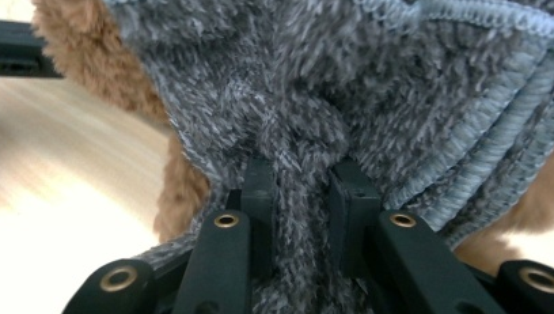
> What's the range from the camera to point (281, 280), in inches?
3.4
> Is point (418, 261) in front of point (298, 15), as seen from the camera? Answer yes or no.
Yes.
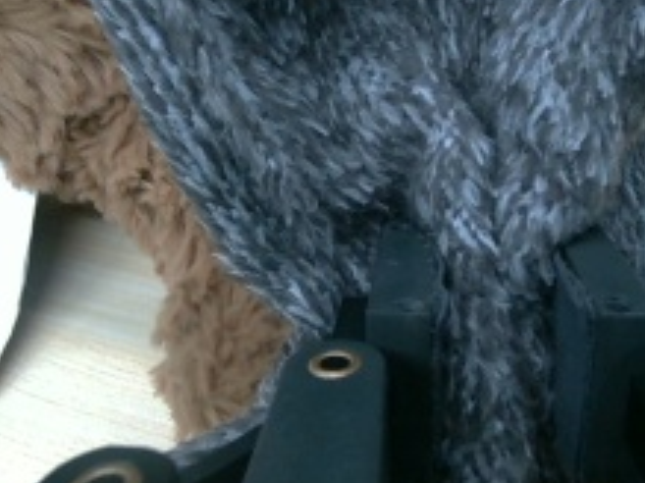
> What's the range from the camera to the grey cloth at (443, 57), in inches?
3.8
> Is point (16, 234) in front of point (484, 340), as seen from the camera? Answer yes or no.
No.
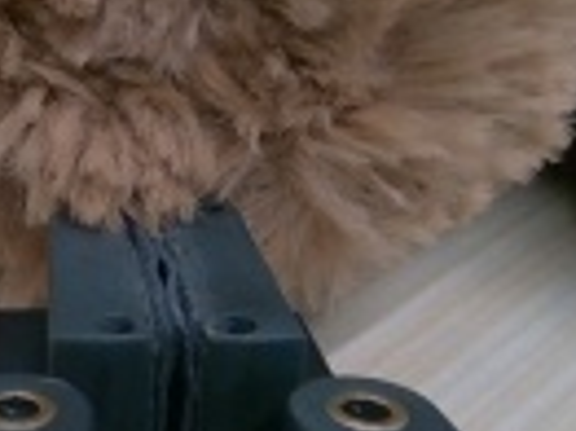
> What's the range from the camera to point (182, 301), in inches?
3.3
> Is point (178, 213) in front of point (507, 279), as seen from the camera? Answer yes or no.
Yes.
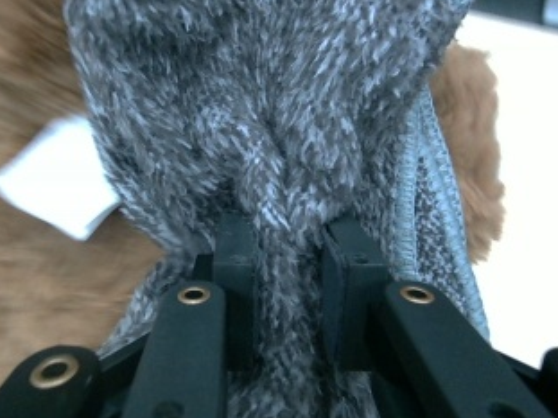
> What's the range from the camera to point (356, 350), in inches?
3.2
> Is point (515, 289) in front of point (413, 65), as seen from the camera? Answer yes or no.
No.
